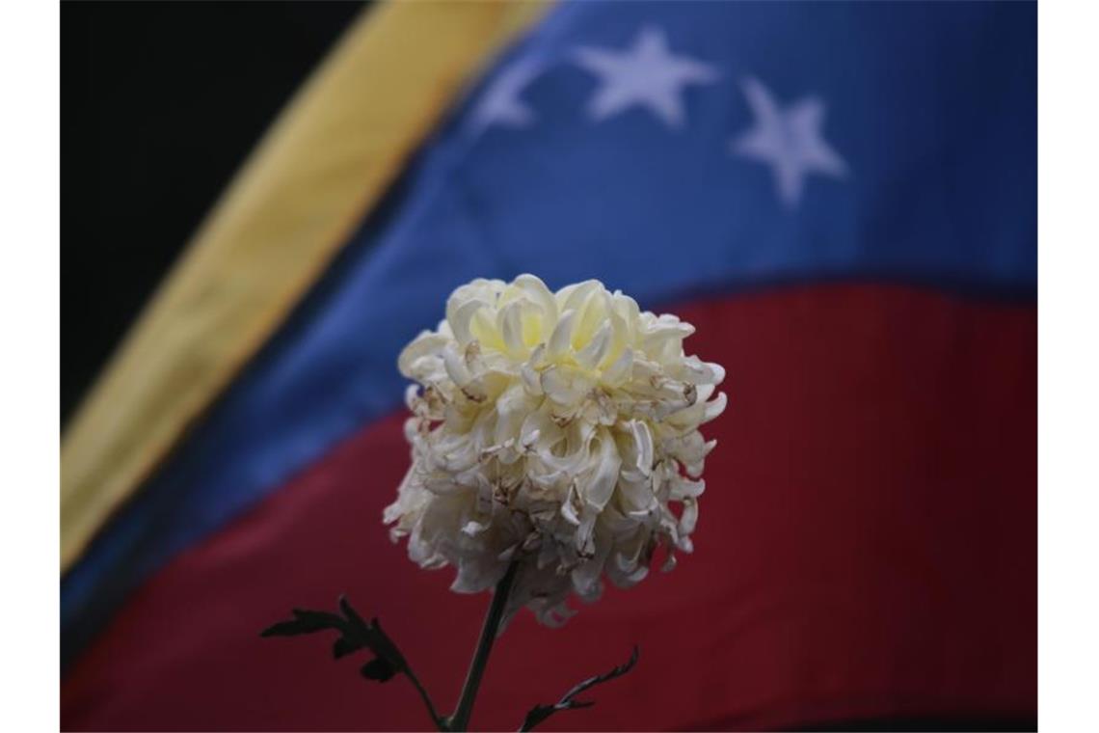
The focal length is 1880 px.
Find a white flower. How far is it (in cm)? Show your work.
Pixel: (552, 440)
Endpoints: (468, 591), (629, 298)
Size in pixels = √((629 − 468)² + (591 − 298)²) = 334 px
Physical size ≈ 10.0 cm
Distance from the camera = focal length × physical size / size in pixels = 1880 × 10.0 / 334 = 56.3 cm
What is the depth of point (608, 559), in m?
0.568
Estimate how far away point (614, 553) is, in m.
0.565
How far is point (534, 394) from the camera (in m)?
0.556
